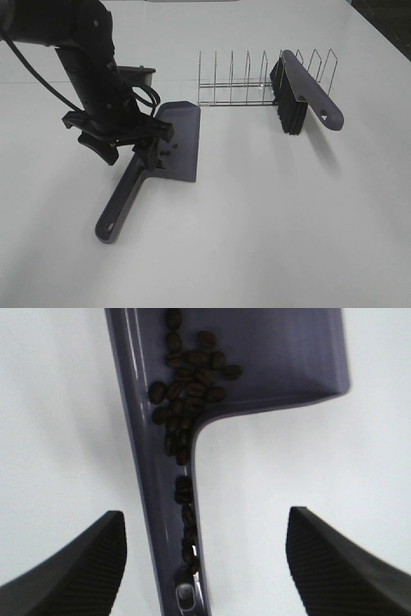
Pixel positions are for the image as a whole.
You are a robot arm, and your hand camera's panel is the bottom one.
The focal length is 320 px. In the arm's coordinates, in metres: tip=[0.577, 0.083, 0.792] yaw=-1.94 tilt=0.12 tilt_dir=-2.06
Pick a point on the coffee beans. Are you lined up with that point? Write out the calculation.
Coffee beans: pixel (190, 378)
Where the gripper would land: (186, 445)
Offset right in the image ~ 0.002 m
Offset up in the image ~ 0.042 m
Image right, in the arm's axes = (cos(yaw), sin(yaw)) = (cos(-1.94), sin(-1.94)) = (-0.361, -0.933)
Image up, in the arm's axes = (-sin(yaw), cos(yaw)) = (0.933, -0.361)
Move = offset right * image right + offset up * image up = 0.002 * (-0.361, -0.933) + 0.042 * (0.933, -0.361) = (0.038, -0.017) m
Goal = tip + move = (0.577, 0.083) + (0.038, -0.017) = (0.615, 0.066) m
Length of the move = sqrt(0.038**2 + (-0.017)**2) = 0.042 m
Lined up (within 0.02 m)? 0.042 >= 0.02, so no
